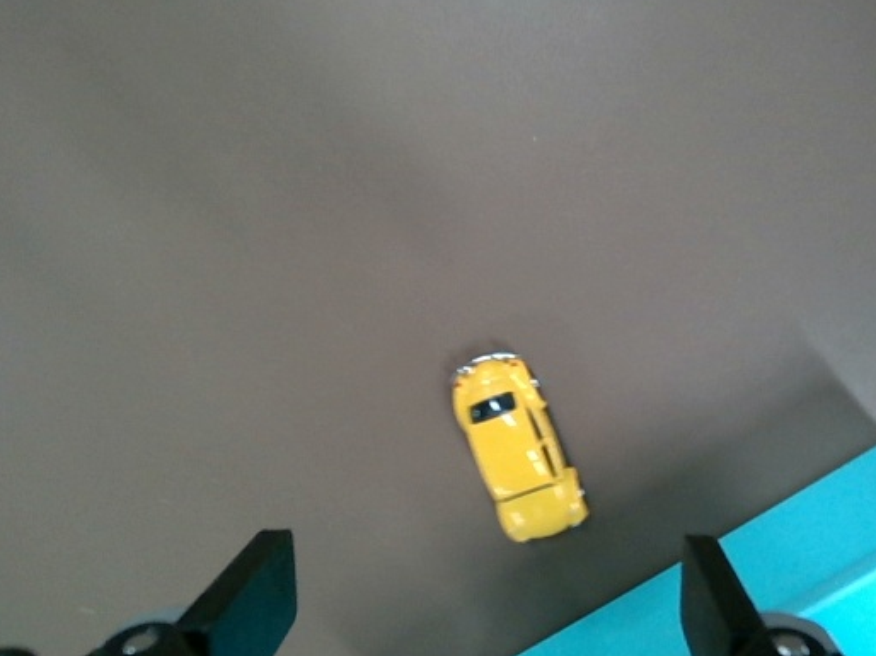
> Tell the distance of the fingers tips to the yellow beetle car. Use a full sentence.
The gap between the jaw tips and the yellow beetle car is about 0.186 metres.
